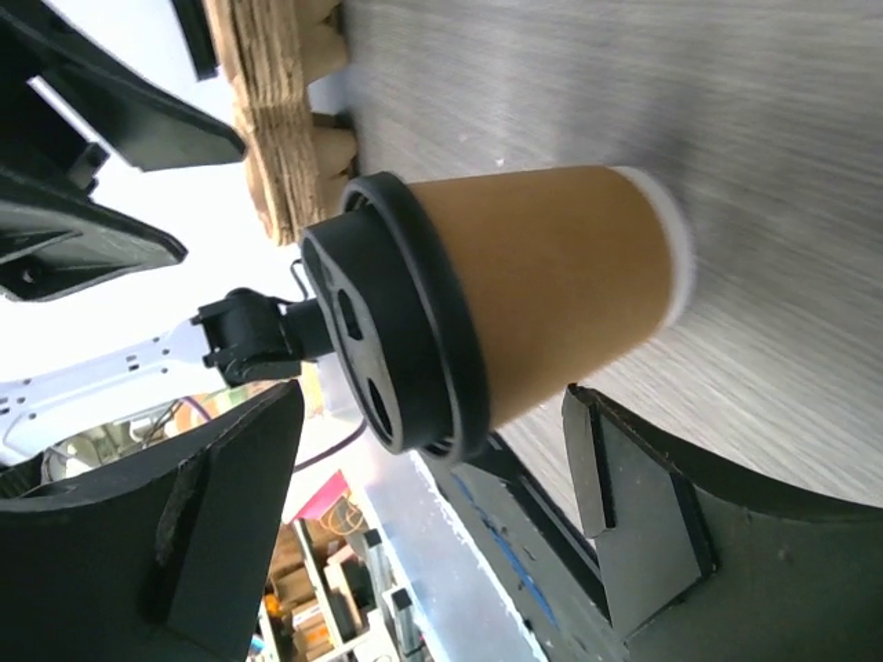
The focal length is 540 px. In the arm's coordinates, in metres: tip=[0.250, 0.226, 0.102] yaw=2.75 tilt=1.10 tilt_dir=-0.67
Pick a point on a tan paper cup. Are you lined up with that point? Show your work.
Tan paper cup: at (571, 258)
Going straight down, the gripper lands at: (656, 317)
Gap right in the image: about 0.000 m
Gap up in the image: about 0.032 m
Image right, in the arm's axes = (cos(yaw), sin(yaw)) = (cos(2.75), sin(2.75)) = (-0.924, 0.382)
Image up, in the arm's axes = (-sin(yaw), cos(yaw)) = (-0.382, -0.924)
Move = gap right * image right + gap up * image up = 0.000 * (-0.924, 0.382) + 0.032 * (-0.382, -0.924) = (-0.012, -0.030) m
New position = tip + move = (0.250, 0.226) + (-0.012, -0.030) = (0.238, 0.196) m
Distance to move = sqrt((-0.012)^2 + (-0.030)^2) = 0.032 m
Lined up (within 0.02 m)? 0.032 >= 0.02, so no
